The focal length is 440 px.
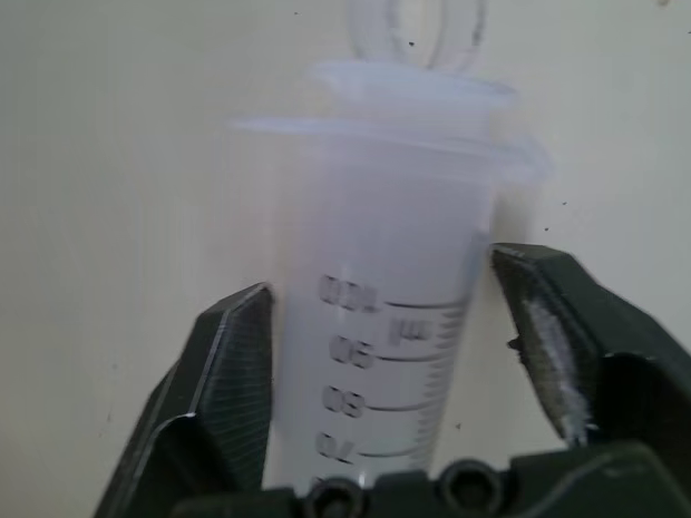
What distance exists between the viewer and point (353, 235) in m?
0.081

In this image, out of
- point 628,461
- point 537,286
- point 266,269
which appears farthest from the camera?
point 266,269

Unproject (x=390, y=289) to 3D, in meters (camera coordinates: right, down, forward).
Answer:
(0.008, 0.006, 0.081)

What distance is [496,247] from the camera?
9.4cm

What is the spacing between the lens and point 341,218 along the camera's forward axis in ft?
0.267

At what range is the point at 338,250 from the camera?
0.082m

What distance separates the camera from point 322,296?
0.276 feet

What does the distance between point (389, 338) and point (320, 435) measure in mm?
26

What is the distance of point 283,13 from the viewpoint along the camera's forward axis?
9.9 centimetres

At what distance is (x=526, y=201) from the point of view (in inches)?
3.94

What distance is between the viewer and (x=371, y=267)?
0.265ft

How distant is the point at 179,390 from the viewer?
65 millimetres

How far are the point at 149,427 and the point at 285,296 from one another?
1.47 inches

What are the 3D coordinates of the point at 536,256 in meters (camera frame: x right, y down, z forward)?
(0.035, 0.000, 0.080)

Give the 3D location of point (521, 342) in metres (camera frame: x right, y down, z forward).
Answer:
(0.036, 0.017, 0.090)

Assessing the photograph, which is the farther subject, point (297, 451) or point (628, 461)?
point (297, 451)

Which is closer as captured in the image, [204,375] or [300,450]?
[204,375]

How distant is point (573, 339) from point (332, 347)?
0.042 metres

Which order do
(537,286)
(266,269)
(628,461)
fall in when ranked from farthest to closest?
(266,269), (537,286), (628,461)

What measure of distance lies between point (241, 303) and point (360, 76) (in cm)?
5.0

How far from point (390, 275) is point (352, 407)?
28 millimetres

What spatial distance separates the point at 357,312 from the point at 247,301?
0.076 feet
